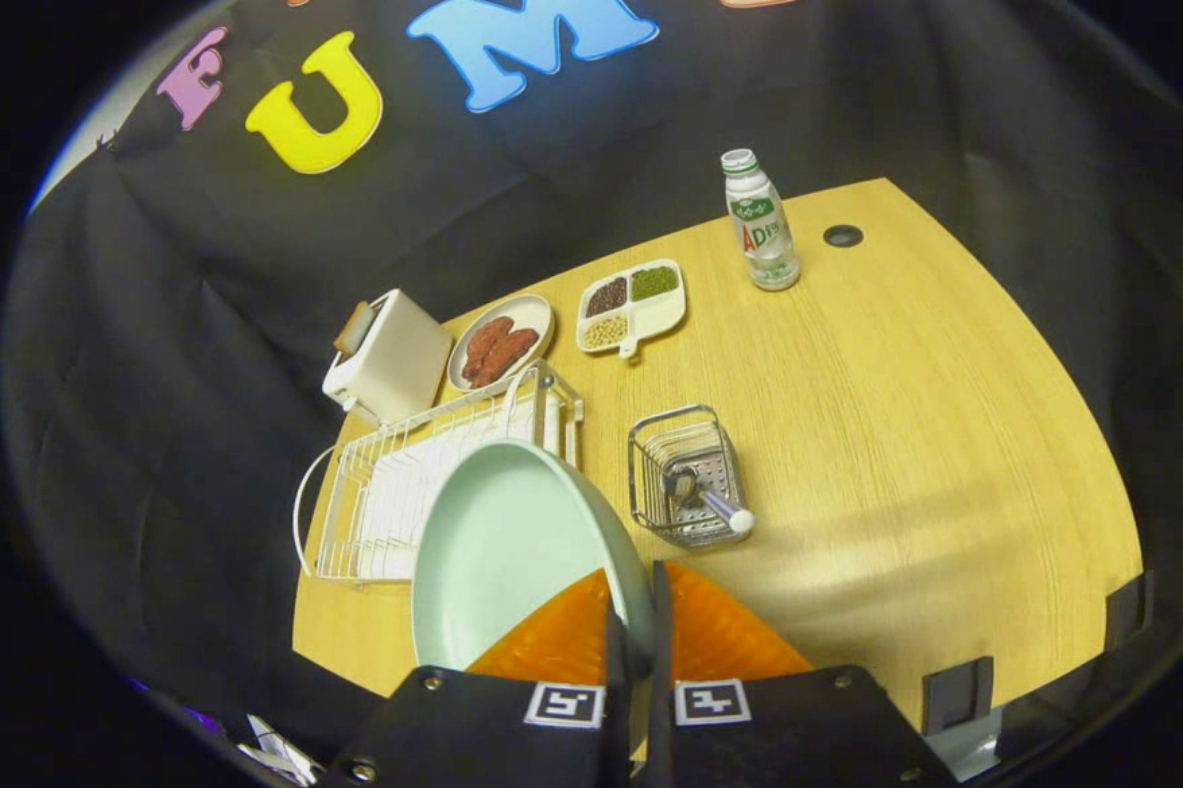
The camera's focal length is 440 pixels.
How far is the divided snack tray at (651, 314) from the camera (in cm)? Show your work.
Physical size ≈ 15.7 cm
Edge pixels: (576, 334), (683, 290)
Size in the image = √((683 − 576)² + (334 − 290)²) = 116 px
Distance from the camera = focal length × physical size ÷ size in the image = 440 × 15.7 ÷ 116 = 59.6 cm
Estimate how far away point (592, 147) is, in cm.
63.2
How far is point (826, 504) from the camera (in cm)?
33.9
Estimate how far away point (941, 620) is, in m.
0.235
